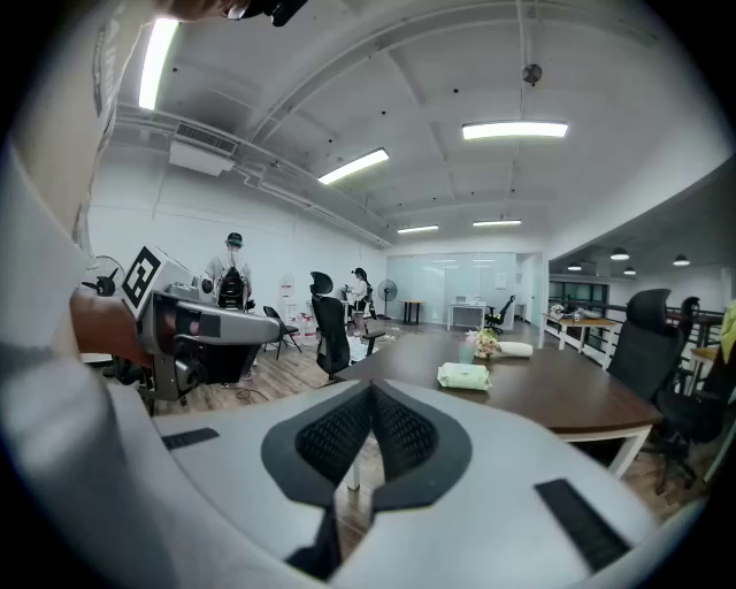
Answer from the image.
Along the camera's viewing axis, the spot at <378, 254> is 650.8 cm out.
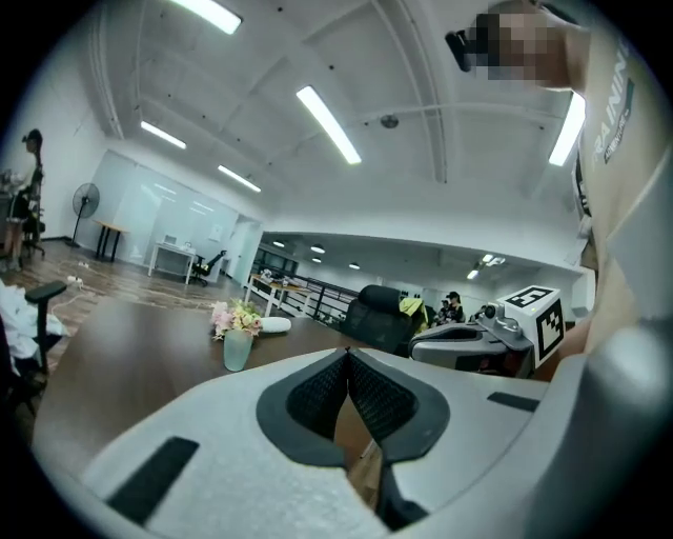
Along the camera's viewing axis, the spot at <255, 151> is 329.4 cm out.
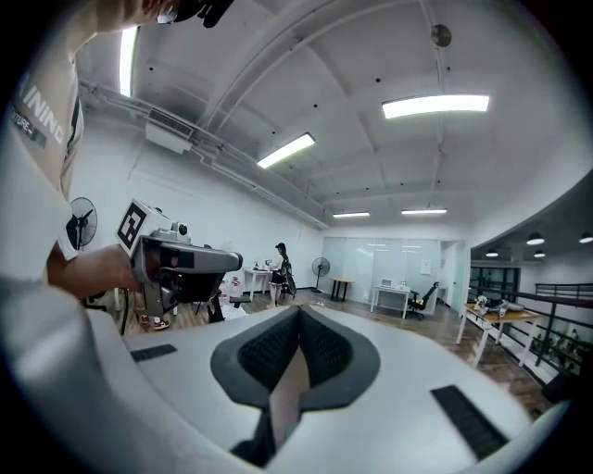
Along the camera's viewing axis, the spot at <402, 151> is 237.8 cm out.
